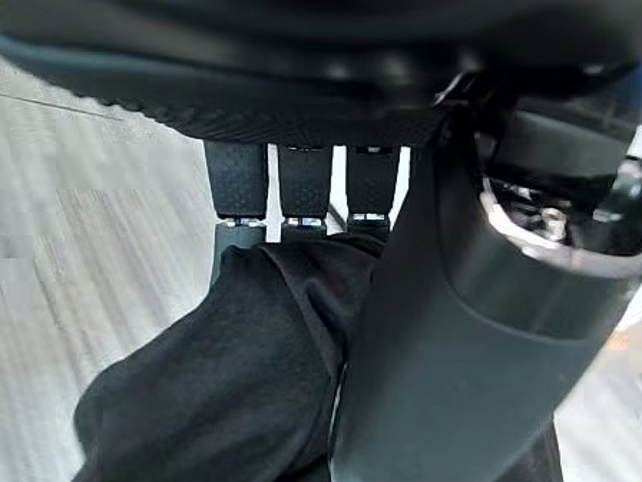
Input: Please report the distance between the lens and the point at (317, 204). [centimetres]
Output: Its depth is about 13.4 cm.
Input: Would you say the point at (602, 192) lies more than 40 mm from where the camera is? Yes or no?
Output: Yes.
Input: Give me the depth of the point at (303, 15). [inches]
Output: It's 1.9 in away.
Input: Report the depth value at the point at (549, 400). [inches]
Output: Approximately 2.7 in.
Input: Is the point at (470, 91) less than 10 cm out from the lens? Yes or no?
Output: Yes.
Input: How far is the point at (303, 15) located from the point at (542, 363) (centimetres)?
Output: Roughly 5.7 cm.
